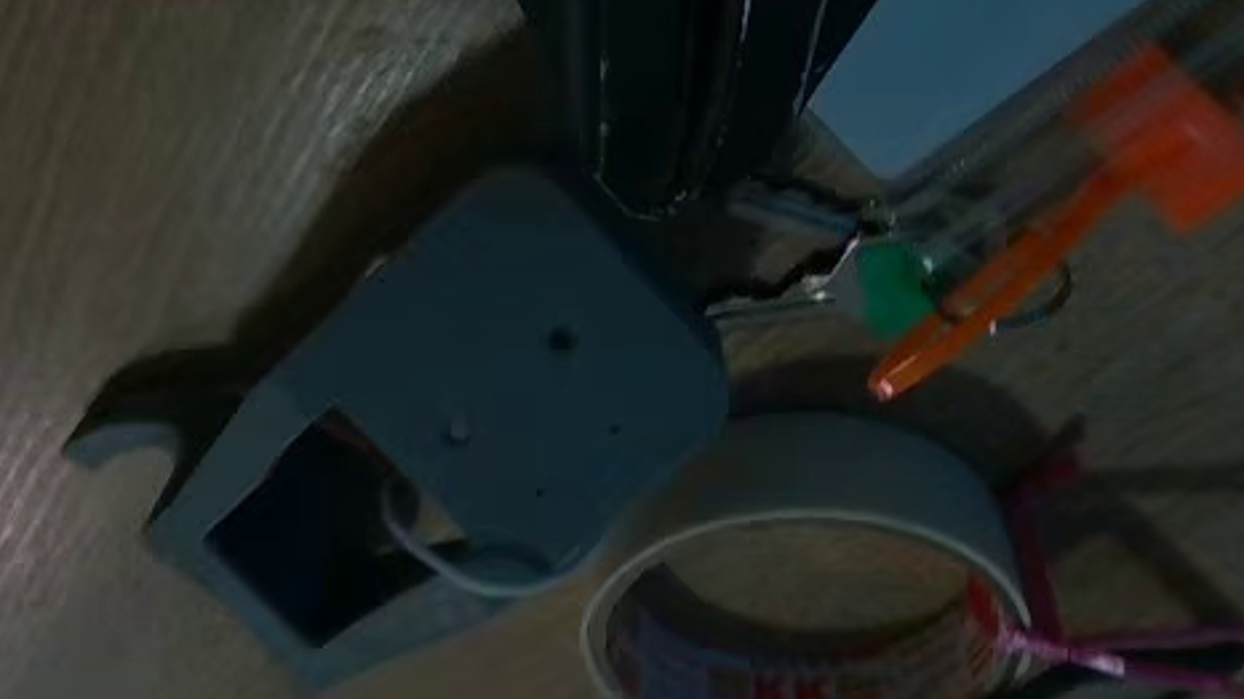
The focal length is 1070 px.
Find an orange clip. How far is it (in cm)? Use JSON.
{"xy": [1114, 177], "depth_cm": 15.9}
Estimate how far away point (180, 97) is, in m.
0.179
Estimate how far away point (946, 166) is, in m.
0.163
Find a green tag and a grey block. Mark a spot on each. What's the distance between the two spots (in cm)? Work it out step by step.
Green tag: pixel (892, 289), depth ≈ 17.9 cm
Grey block: pixel (476, 390), depth ≈ 17.2 cm
Gap across the image ≈ 7.1 cm
Depth gap = 17.9 − 17.2 = 0.7 cm
Total distance = √(gap across the image² + depth gap²) = √(7.1² + 0.7²) = 7.1 cm
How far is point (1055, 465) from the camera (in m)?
0.212
